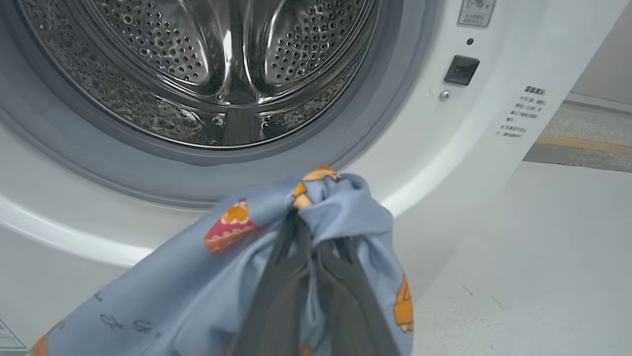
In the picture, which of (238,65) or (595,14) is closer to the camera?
(595,14)

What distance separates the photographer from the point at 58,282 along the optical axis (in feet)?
1.128

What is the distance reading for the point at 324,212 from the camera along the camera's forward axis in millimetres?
99

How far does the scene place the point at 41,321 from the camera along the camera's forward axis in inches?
15.10

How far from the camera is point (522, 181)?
111.6 cm

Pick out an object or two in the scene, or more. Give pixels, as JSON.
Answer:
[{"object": "light blue printed clothes", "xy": [160, 330]}]

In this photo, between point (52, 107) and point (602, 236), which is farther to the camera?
point (602, 236)

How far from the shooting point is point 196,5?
0.558 metres

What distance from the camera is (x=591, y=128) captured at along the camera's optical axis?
135.8cm

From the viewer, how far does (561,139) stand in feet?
3.993

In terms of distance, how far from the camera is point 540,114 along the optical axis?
28.8cm

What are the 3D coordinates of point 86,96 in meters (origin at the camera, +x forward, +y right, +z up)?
(0.320, -0.217, 0.077)

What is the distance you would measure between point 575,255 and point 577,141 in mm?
572

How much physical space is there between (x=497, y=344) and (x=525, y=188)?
2.112 ft

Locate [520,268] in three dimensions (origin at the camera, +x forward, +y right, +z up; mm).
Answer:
(803, 496, -222)

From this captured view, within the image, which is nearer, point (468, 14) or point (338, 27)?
point (468, 14)

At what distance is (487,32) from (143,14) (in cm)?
54.0

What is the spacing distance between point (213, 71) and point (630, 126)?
1867 millimetres
